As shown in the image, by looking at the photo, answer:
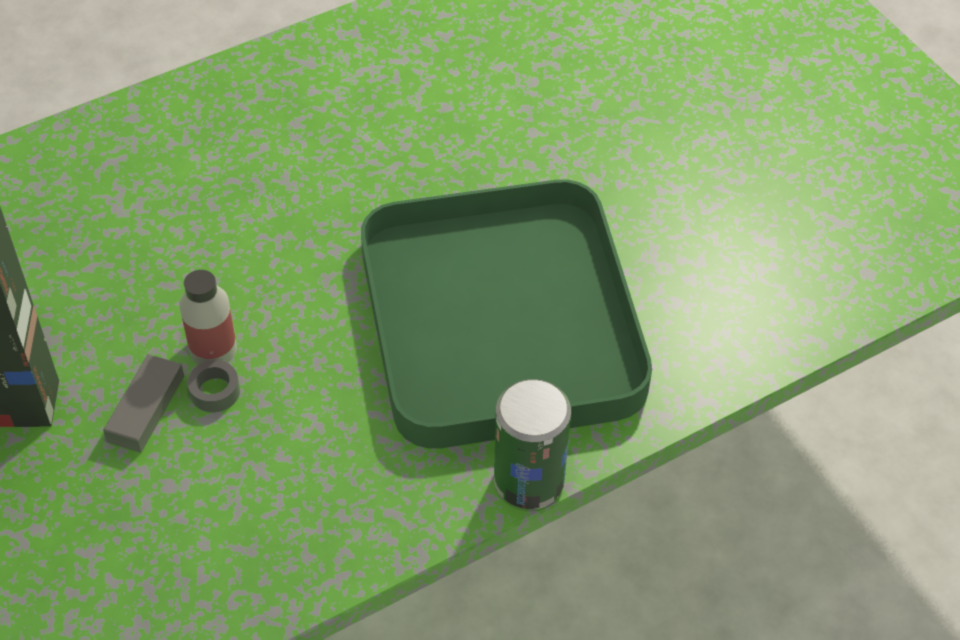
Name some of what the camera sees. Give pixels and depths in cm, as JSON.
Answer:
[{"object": "block", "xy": [143, 403], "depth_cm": 154.0}, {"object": "can", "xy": [531, 443], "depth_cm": 140.7}]

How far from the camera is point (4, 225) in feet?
4.567

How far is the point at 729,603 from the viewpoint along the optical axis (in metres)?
2.158

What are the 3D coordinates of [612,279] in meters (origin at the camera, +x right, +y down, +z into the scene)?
(0.136, -0.042, 1.663)

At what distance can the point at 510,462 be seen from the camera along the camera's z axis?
4.734 ft

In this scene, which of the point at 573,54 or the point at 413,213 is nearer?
the point at 413,213

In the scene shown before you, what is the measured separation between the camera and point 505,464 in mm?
1452

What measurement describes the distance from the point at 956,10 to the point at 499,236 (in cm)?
151.2

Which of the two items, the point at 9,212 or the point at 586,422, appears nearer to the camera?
the point at 586,422

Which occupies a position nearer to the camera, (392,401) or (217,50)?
(392,401)

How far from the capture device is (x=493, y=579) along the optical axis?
7.142 ft

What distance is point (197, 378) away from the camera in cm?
156.6

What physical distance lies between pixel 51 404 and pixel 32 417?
2.3 cm

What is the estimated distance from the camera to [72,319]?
1.629 m

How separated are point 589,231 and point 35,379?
584 millimetres

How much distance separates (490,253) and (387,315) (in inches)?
5.21

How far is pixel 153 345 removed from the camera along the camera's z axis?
5.284ft

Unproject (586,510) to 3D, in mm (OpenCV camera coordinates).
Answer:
(147, 263, 2244)
